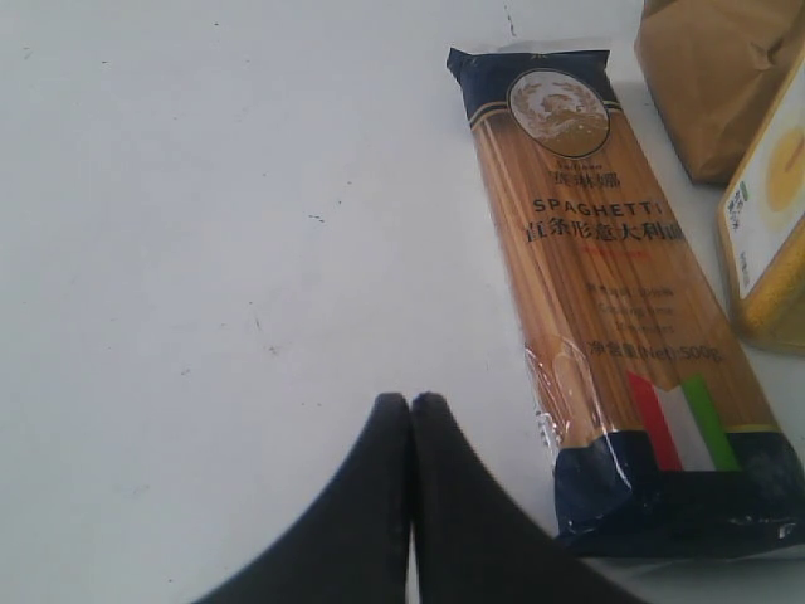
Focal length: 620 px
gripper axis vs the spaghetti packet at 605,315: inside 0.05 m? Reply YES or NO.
NO
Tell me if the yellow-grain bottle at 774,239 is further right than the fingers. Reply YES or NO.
YES
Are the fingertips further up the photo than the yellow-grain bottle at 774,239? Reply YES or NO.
NO.
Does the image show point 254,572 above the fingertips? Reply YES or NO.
NO.
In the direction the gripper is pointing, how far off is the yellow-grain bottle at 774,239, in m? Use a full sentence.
Measured along the approach axis, the fingertips are short of the yellow-grain bottle at 774,239 by 0.118 m.
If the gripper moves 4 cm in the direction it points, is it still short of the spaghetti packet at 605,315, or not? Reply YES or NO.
YES
